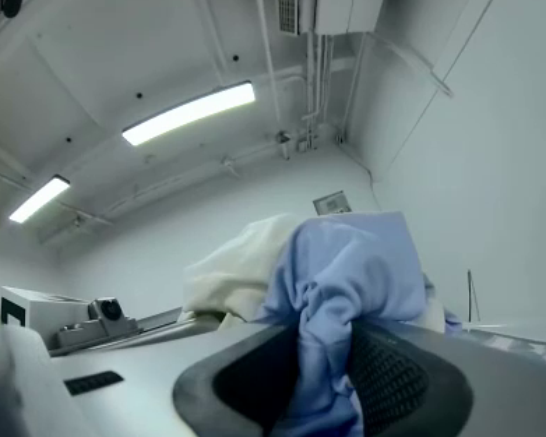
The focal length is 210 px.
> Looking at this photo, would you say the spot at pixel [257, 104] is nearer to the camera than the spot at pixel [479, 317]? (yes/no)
no
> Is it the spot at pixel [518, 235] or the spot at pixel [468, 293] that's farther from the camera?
the spot at pixel [468, 293]
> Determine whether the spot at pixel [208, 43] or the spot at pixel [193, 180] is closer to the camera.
the spot at pixel [208, 43]
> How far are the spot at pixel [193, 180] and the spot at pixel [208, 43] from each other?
1.80m
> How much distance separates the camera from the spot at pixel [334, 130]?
2.78m
